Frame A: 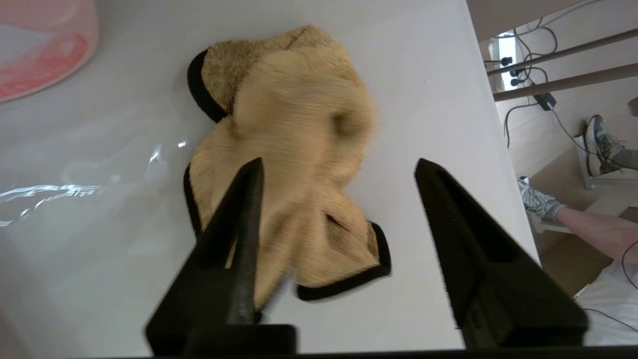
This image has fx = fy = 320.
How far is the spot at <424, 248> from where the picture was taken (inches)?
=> 10.5
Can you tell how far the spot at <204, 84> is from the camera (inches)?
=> 7.6
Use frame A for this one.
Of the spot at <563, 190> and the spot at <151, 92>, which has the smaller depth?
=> spot at <151, 92>
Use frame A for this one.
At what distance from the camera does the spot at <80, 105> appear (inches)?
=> 7.3
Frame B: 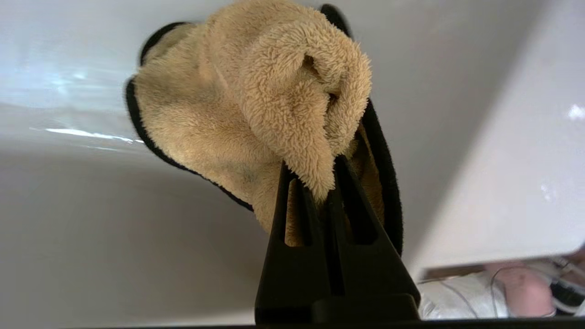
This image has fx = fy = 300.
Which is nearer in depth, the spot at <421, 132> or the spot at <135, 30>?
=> spot at <135, 30>
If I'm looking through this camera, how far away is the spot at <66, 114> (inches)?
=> 7.8
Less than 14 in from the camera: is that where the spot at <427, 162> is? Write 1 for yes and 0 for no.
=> 1
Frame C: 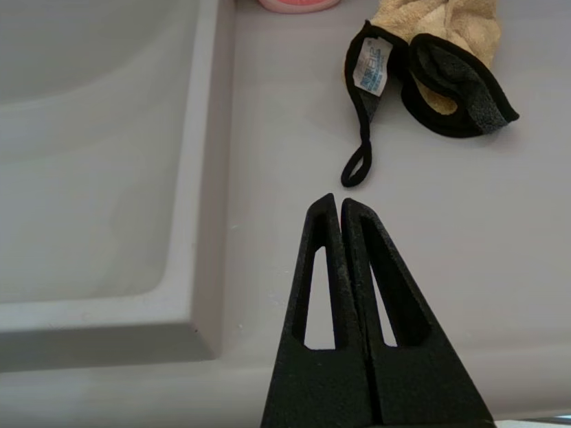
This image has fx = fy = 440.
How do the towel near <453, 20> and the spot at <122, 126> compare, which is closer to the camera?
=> towel near <453, 20>
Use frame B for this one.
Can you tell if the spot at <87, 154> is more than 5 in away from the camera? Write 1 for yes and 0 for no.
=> 1
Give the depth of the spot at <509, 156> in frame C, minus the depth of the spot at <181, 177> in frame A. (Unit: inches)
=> 4.8
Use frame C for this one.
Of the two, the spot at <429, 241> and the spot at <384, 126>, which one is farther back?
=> spot at <384, 126>
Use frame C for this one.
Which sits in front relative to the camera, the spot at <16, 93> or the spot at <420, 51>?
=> spot at <420, 51>
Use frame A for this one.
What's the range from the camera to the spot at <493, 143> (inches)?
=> 11.0
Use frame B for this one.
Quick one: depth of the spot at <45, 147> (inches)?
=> 7.9
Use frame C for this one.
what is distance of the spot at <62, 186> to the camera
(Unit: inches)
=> 15.9
